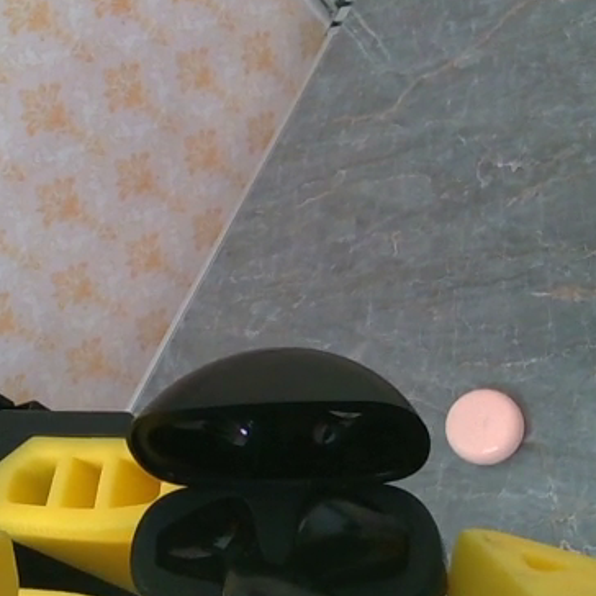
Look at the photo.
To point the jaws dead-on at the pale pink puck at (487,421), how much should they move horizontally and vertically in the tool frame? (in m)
Shift 0.164 m right and 0.166 m down.
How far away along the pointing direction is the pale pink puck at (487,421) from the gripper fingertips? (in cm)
26.9 cm from the fingertips.
